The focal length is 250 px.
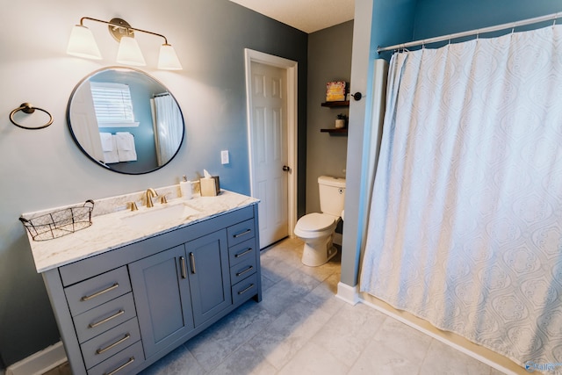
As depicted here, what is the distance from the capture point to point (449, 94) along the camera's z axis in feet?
4.70

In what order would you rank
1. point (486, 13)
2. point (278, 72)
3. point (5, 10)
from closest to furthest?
1. point (5, 10)
2. point (486, 13)
3. point (278, 72)

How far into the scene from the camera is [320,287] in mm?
2238

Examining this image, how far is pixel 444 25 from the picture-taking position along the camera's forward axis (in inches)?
75.9

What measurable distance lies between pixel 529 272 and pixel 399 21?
1.79 m

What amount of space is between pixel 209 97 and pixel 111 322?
5.37 feet

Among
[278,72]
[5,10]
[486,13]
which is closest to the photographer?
[5,10]

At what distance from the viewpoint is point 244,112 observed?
2340 mm

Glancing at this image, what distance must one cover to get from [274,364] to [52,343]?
1.36 m

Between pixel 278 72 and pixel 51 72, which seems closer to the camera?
pixel 51 72

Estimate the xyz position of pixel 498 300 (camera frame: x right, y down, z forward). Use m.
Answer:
(1.22, 0.63, 1.42)

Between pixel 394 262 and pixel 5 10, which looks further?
pixel 394 262

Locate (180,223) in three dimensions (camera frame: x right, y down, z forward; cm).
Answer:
(-57, 20, 144)

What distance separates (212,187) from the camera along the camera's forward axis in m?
2.01

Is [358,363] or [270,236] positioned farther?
[270,236]

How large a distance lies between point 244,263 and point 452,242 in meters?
1.36

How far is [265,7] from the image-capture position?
2.15 meters

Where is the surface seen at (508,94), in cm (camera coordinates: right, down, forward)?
(114, -47, 127)

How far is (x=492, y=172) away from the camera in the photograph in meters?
1.36

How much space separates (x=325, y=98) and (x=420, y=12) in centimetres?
106

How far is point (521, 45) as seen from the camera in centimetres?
122

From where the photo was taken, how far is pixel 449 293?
5.20ft

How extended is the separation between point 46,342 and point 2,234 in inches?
28.6
